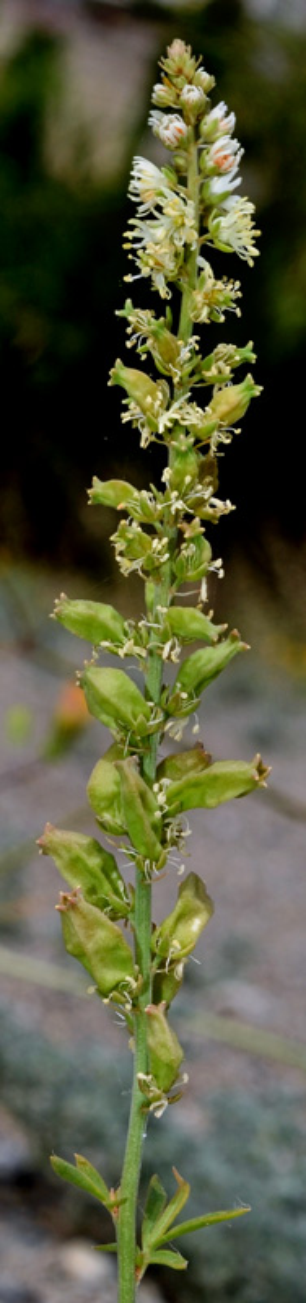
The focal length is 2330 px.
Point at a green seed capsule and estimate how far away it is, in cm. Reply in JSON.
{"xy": [140, 811], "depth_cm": 24.8}
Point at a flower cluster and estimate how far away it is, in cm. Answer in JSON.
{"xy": [166, 627], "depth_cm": 24.3}
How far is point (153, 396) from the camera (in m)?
0.246
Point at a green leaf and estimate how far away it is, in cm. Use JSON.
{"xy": [202, 1224], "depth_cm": 25.8}
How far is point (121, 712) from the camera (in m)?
0.250
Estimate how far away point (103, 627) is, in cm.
25.4
